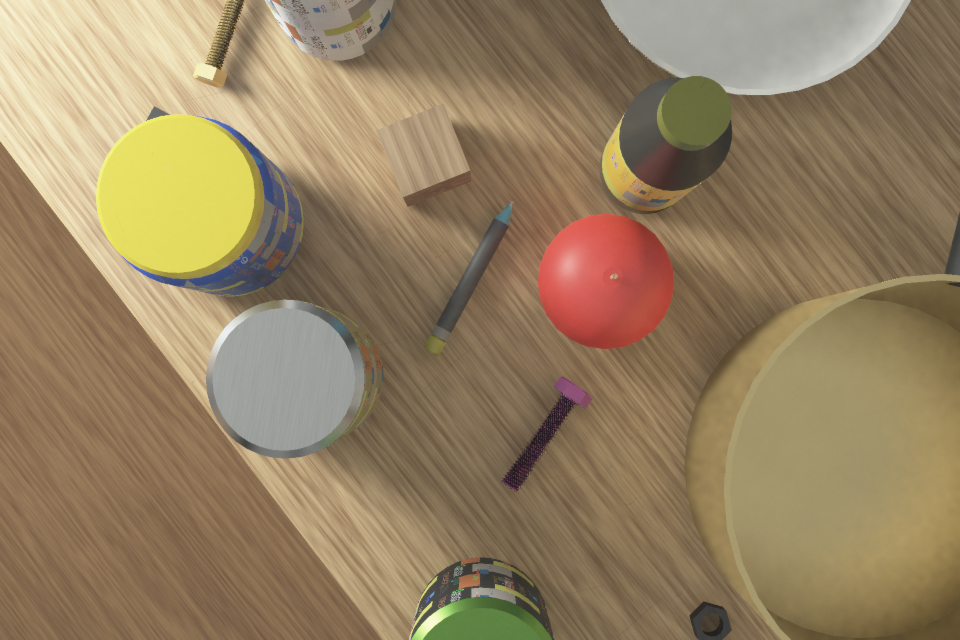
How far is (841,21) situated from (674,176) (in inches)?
6.90

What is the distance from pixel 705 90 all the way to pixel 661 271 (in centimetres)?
11.8

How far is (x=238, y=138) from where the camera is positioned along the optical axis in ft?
1.751

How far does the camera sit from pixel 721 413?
0.549 metres

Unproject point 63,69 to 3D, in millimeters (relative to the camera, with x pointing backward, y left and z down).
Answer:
(-634, 235, -142)

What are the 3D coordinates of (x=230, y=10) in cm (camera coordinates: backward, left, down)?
(-62.4, 13.9, -17.2)

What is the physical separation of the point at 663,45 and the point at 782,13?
2.93 inches

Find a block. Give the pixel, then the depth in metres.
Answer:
(425, 155), 0.594 metres

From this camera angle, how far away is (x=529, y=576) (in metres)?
0.625

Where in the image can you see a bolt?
(546,432)

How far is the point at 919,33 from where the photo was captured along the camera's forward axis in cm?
63.4

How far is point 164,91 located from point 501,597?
33.8 cm

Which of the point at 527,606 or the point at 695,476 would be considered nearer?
the point at 527,606

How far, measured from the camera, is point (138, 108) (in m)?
0.633

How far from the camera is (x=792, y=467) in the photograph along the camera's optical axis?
62.3 cm

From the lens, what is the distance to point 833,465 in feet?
2.044

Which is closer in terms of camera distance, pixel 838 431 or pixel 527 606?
pixel 527 606

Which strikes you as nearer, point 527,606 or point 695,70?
point 527,606

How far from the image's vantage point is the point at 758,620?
24.58 inches
